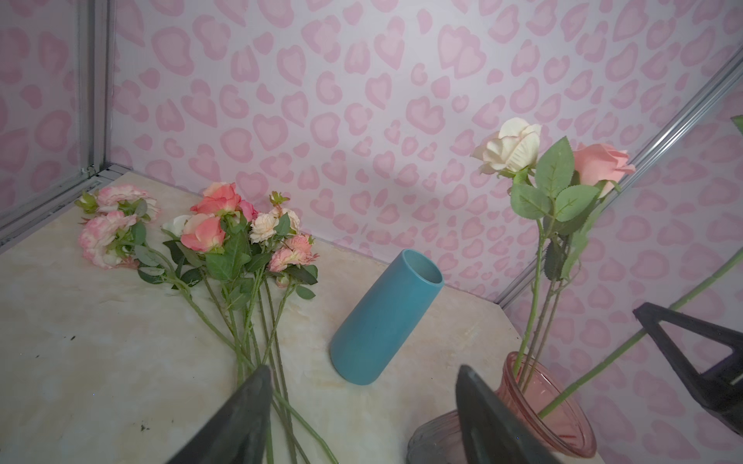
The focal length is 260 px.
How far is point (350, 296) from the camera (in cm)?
57.8
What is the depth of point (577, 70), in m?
0.591
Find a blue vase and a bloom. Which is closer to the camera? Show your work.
Blue vase: pixel (383, 319), depth ≈ 36.3 cm
Bloom: pixel (509, 152), depth ≈ 30.0 cm
Compare the depths: 30.0 < 36.3
Closer: bloom
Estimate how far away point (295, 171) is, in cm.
62.2
